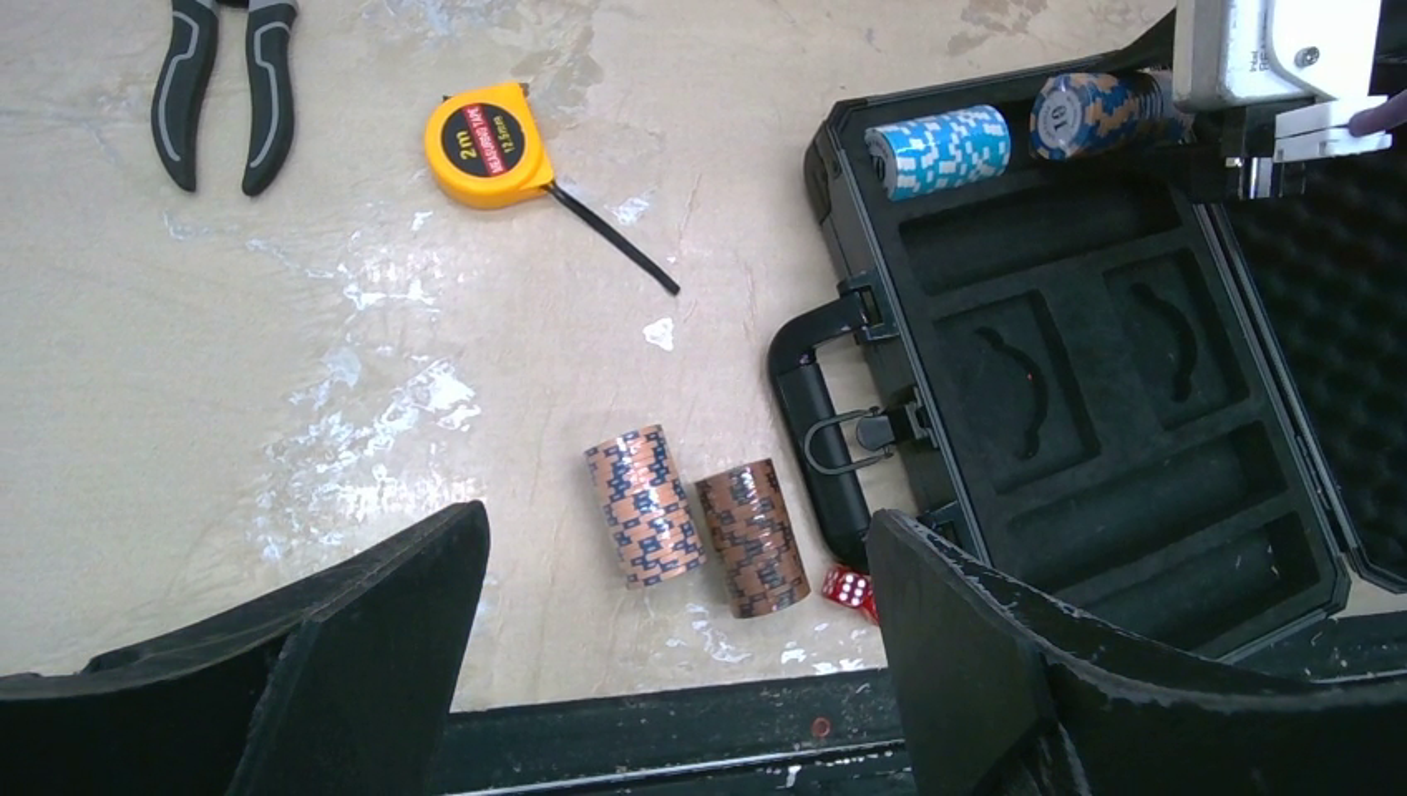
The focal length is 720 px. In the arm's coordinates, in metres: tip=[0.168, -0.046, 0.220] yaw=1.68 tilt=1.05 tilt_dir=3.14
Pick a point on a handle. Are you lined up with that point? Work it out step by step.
Handle: pixel (266, 58)
Where the gripper would land, going straight down: (612, 534)
Gap right in the image ≈ -0.176 m
Gap up in the image ≈ 0.226 m
Image right, in the arm's axes = (cos(yaw), sin(yaw)) = (cos(1.68), sin(1.68)) = (-0.109, 0.994)
Image up, in the arm's axes = (-sin(yaw), cos(yaw)) = (-0.994, -0.109)
Move = gap right × image right + gap up × image up = -0.176 × (-0.109, 0.994) + 0.226 × (-0.994, -0.109) = (-0.205, -0.200) m
New position = tip + move = (0.168, -0.046) + (-0.205, -0.200) = (-0.037, -0.246) m
Distance to move = √((-0.205)² + (-0.200)²) = 0.286 m
Lined up (within 0.02 m)? 0.286 ≥ 0.02, so no
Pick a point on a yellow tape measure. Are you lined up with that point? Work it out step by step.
Yellow tape measure: pixel (490, 166)
Where the gripper would land, going straight down: (612, 534)
Gap right in the image ≈ -0.067 m
Gap up in the image ≈ 0.177 m
Image right, in the arm's axes = (cos(yaw), sin(yaw)) = (cos(1.68), sin(1.68)) = (-0.109, 0.994)
Image up, in the arm's axes = (-sin(yaw), cos(yaw)) = (-0.994, -0.109)
Move = gap right × image right + gap up × image up = -0.067 × (-0.109, 0.994) + 0.177 × (-0.994, -0.109) = (-0.169, -0.086) m
New position = tip + move = (0.168, -0.046) + (-0.169, -0.086) = (-0.001, -0.132) m
Distance to move = √((-0.169)² + (-0.086)²) = 0.190 m
Lined up (within 0.02 m)? 0.190 ≥ 0.02, so no
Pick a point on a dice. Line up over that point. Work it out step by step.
Dice: pixel (847, 589)
Where the gripper would land, going straight down: (612, 534)
Gap right in the image ≈ 0.119 m
Gap up in the image ≈ -0.025 m
Image right, in the arm's axes = (cos(yaw), sin(yaw)) = (cos(1.68), sin(1.68)) = (-0.109, 0.994)
Image up, in the arm's axes = (-sin(yaw), cos(yaw)) = (-0.994, -0.109)
Move = gap right × image right + gap up × image up = 0.119 × (-0.109, 0.994) + (-0.025) × (-0.994, -0.109) = (0.012, 0.121) m
New position = tip + move = (0.168, -0.046) + (0.012, 0.121) = (0.180, 0.075) m
Distance to move = √(0.012² + 0.121²) = 0.122 m
Already lined up (within 0.02 m)? 0.122 ≥ 0.02, so no
